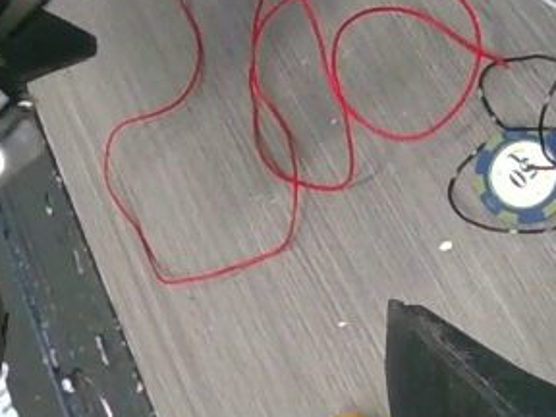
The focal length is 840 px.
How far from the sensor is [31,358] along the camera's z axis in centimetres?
50.8

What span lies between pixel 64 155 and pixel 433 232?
0.803ft

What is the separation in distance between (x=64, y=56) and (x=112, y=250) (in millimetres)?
117

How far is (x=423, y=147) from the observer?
0.37 m

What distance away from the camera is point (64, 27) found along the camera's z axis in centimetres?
43.2

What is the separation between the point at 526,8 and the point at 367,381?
0.17 metres

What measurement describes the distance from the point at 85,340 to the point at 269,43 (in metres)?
0.20

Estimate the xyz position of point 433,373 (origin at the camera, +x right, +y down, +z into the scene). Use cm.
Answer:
(2.2, 2.4, 12.2)

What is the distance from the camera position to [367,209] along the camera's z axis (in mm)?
388

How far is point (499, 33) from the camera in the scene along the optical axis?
1.174ft

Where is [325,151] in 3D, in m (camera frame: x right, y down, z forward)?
(0.021, -0.027, 0.402)

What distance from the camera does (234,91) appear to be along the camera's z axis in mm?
434

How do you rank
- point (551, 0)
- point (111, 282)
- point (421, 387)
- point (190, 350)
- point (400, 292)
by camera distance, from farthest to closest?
point (111, 282) → point (190, 350) → point (400, 292) → point (551, 0) → point (421, 387)

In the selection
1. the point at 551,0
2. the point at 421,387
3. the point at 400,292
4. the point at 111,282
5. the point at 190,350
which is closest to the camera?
the point at 421,387

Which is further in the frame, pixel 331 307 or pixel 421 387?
pixel 331 307

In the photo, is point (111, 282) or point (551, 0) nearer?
point (551, 0)

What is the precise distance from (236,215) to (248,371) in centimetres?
8.0

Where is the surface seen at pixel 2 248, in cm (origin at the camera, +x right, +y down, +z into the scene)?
(-18.0, 2.6, 53.0)

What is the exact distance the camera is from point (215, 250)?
1.431 ft

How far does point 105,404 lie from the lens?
475 millimetres

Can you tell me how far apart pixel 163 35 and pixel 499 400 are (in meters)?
0.39

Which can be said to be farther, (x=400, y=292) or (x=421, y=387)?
(x=400, y=292)

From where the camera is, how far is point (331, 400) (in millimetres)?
393
